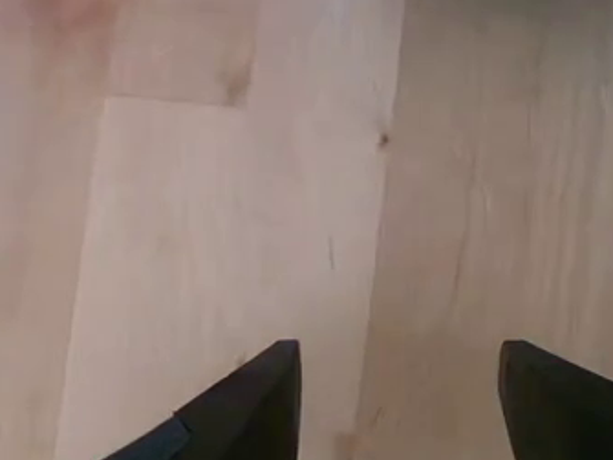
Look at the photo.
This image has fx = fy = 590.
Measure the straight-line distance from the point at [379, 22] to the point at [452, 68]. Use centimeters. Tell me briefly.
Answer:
The distance from the point at [379, 22] to the point at [452, 68] is 2.8 centimeters.
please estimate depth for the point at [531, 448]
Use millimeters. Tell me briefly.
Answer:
Measured from the camera, the point at [531, 448] is 91 millimeters away.
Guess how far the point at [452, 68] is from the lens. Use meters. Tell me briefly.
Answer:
From the viewpoint of this photo, the point at [452, 68] is 0.193 meters away.
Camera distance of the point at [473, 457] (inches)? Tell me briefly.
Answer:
The point at [473, 457] has a depth from the camera of 6.9 inches.
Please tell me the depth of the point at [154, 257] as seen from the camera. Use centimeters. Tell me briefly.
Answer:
The estimated depth of the point at [154, 257] from the camera is 19.3 centimeters.
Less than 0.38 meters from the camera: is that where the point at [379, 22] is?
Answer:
yes
